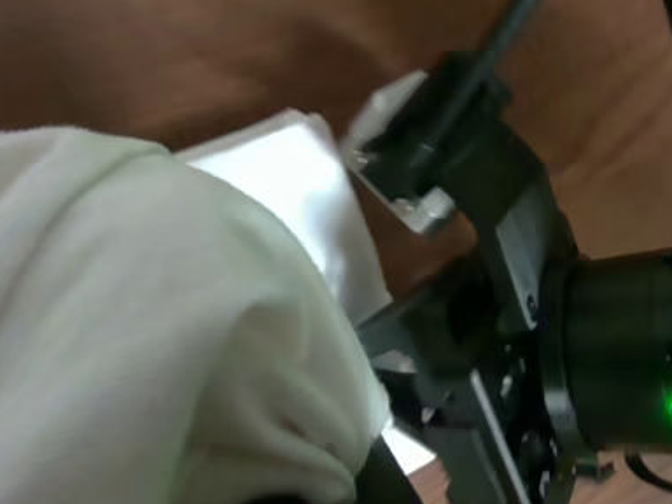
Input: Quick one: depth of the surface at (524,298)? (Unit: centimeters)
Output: Roughly 15.0 centimetres.
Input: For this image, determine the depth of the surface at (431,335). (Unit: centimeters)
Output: Roughly 15.2 centimetres.
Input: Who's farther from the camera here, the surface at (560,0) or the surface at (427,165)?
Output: The surface at (560,0).
